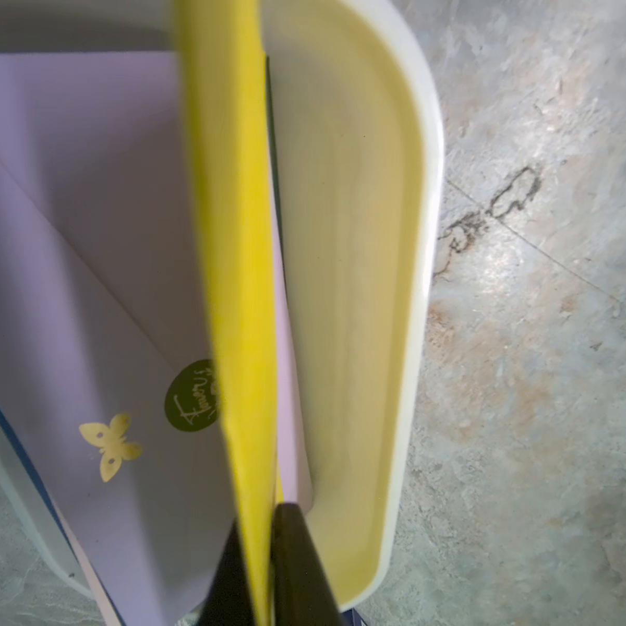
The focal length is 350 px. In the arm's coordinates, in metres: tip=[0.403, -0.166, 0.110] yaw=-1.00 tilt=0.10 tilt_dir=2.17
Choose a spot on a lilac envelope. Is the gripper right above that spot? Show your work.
Lilac envelope: at (17, 216)
Going straight down, the gripper lands at: (286, 323)
Gap right in the picture ≈ -0.064 m
Gap up in the picture ≈ 0.070 m
Picture right, in the arm's axes = (cos(yaw), sin(yaw)) = (cos(-1.00), sin(-1.00)) = (0.540, -0.841)
Picture up, in the arm's axes = (-sin(yaw), cos(yaw)) = (0.841, 0.540)
Move = gap right · picture right + gap up · picture up = -0.064 · (0.540, -0.841) + 0.070 · (0.841, 0.540) = (0.024, 0.092) m
Goal = tip + move = (0.403, -0.166) + (0.024, 0.092) = (0.427, -0.074) m
Distance to move = √(0.024² + 0.092²) = 0.095 m
Lined up (within 0.02 m)? 0.095 ≥ 0.02, so no
